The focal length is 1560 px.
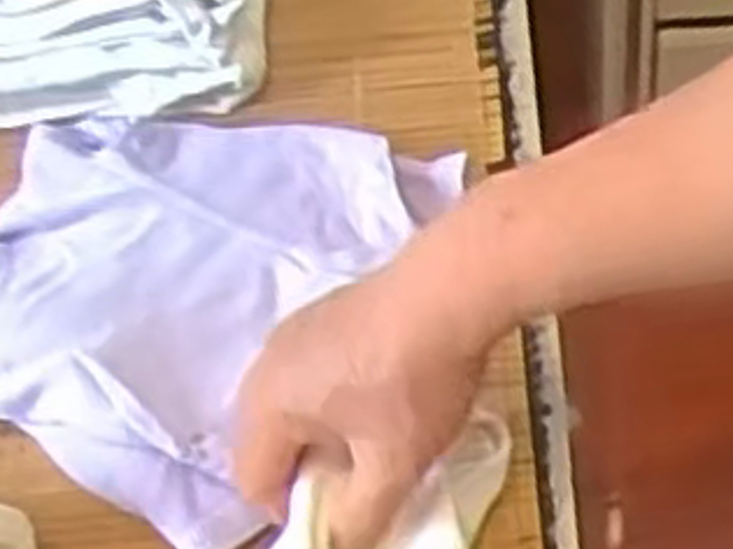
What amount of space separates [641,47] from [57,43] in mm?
473

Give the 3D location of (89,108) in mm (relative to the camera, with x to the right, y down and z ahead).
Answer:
(-140, -84, 812)

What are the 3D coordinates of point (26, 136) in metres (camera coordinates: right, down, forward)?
(-0.172, -0.070, 0.817)

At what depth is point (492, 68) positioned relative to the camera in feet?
2.694

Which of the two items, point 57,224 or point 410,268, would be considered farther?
point 57,224

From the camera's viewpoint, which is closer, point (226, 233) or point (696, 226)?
point (696, 226)

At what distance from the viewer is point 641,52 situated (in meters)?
1.119

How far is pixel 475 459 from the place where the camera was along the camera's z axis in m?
0.617

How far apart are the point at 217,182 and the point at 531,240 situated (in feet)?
0.977

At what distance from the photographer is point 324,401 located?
0.506m

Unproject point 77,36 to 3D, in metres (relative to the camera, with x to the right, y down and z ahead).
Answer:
(-0.142, -0.118, 0.798)

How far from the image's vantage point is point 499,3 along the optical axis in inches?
33.81

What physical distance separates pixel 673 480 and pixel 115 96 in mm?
534

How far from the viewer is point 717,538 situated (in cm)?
110.4

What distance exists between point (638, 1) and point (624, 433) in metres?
0.311

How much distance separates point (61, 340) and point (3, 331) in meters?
0.029

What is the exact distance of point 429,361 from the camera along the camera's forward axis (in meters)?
0.487

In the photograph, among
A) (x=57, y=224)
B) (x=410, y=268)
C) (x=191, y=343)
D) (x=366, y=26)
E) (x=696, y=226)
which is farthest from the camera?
(x=366, y=26)

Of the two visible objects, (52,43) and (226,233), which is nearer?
(226,233)

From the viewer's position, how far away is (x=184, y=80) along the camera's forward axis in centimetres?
80.2

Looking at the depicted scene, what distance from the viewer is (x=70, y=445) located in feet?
2.130

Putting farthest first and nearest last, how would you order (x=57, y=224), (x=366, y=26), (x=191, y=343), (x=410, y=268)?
(x=366, y=26)
(x=57, y=224)
(x=191, y=343)
(x=410, y=268)

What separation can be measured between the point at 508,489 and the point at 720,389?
549 millimetres
